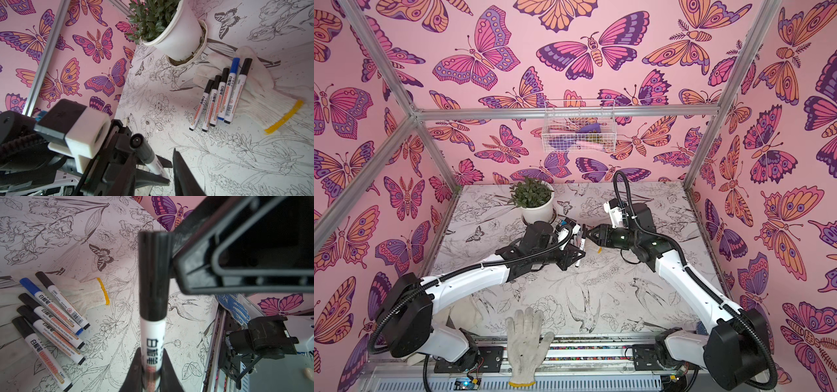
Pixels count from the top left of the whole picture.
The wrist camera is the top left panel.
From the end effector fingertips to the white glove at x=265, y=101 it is 24.6 centimeters.
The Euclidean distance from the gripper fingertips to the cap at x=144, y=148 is 1.3 centimeters.
